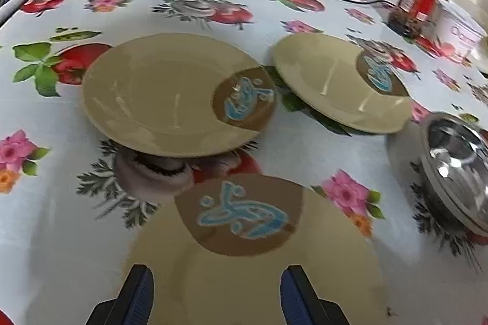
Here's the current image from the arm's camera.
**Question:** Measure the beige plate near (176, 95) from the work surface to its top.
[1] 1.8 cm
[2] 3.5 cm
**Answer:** 1

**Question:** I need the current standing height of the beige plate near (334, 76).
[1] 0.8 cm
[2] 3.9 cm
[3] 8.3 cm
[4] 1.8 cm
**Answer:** 4

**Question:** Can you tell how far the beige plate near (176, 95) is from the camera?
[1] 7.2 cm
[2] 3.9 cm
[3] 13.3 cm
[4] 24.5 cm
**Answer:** 4

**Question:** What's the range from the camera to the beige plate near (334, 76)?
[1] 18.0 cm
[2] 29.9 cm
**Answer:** 2

